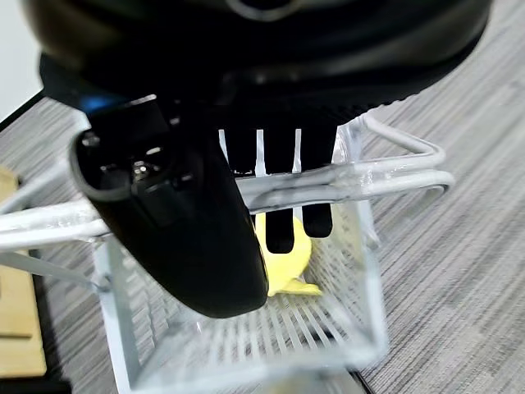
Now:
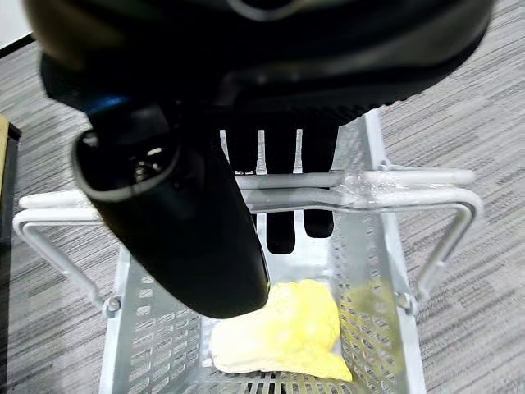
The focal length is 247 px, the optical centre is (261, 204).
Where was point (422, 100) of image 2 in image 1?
hidden
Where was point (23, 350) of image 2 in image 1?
[66, 334]
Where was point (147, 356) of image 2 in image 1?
hidden
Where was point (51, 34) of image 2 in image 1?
on the gripper
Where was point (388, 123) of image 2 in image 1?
hidden
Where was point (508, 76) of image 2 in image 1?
hidden
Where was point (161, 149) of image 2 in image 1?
on the gripper
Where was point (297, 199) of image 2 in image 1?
moved
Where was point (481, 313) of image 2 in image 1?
hidden
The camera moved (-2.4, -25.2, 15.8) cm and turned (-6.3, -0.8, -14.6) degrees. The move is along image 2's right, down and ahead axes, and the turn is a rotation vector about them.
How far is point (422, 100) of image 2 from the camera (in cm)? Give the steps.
In image 1: hidden, so can't triangulate
Depth by eye ≈ 79.5 cm
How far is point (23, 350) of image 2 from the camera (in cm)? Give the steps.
In image 1: (66, 334)
Lens distortion: small
Corrected for the turn = (66, 334) rotated by (6.3, 0.8, 14.6) degrees = (57, 251)
Parallax in y = 251 − 350 = -99 px
Pixels from centre = 251 − 204 = 47 px
Depth = (focal length × move down − pixels from centre × move ahead) / parallax = (247 × (-25.2) − 47 × 15.8) / (-99) = (-6224.4 − 742.6) / (-99) = -6967 / (-99) = 70.4 cm
